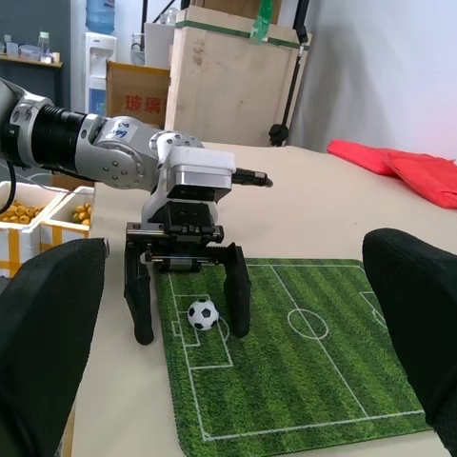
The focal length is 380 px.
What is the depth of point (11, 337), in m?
0.06
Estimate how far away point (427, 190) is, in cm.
67.9
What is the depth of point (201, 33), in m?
1.08
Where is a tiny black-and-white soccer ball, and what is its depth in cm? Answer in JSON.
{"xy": [203, 314], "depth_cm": 27.8}
